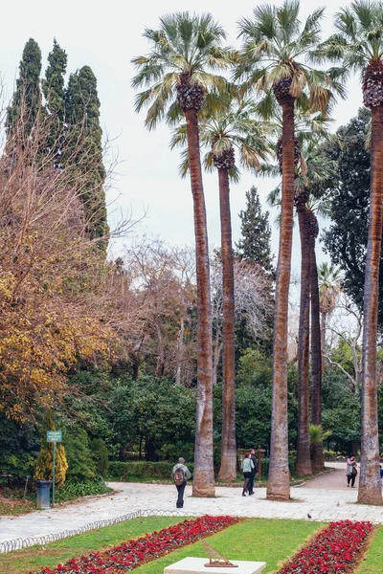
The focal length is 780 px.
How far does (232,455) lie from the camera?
30516 mm

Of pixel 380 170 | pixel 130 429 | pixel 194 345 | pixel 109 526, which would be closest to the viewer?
pixel 109 526

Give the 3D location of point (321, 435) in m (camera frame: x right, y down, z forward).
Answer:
(5.86, 6.72, 35.44)

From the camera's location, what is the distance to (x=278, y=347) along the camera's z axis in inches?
997

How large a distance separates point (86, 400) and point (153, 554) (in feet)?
65.1

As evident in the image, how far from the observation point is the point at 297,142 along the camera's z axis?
29.8 metres

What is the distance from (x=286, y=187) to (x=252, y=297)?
25479 millimetres

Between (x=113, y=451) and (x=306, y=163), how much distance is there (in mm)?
15234

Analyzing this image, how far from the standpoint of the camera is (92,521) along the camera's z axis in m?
19.5

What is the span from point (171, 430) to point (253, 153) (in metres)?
12.1

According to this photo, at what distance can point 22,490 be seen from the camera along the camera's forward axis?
23.9m

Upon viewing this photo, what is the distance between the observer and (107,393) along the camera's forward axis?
3491cm

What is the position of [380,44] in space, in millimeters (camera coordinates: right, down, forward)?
(6056, -7773, 25125)

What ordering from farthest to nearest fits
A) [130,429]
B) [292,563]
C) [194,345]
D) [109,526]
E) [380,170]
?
[194,345] → [130,429] → [380,170] → [109,526] → [292,563]

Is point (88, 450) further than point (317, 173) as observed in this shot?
No

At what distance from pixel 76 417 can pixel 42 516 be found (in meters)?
10.1

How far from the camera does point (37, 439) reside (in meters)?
24.7

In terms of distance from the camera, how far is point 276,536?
54.1ft

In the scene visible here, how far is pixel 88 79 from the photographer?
41.5 m

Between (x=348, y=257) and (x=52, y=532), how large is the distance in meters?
24.4

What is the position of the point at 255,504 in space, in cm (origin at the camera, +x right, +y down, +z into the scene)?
(191, 652, 2348)

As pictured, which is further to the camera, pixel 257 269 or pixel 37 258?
pixel 257 269

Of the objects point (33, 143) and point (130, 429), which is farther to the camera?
point (130, 429)
